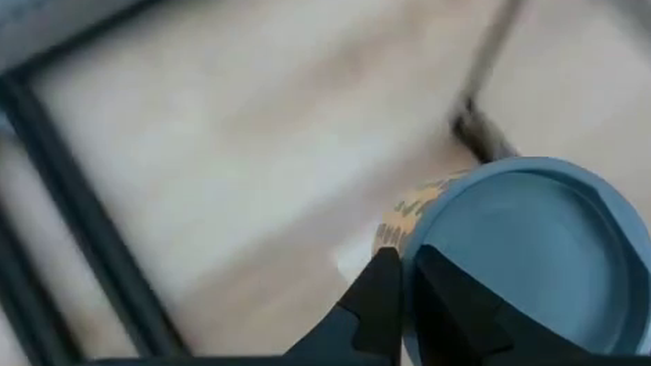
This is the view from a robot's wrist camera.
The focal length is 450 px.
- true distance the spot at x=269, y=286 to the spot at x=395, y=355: 0.25 m
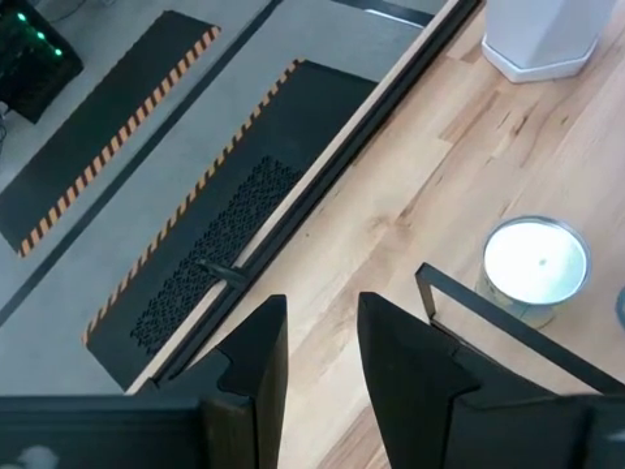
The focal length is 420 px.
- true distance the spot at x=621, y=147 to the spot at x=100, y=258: 1.86 m
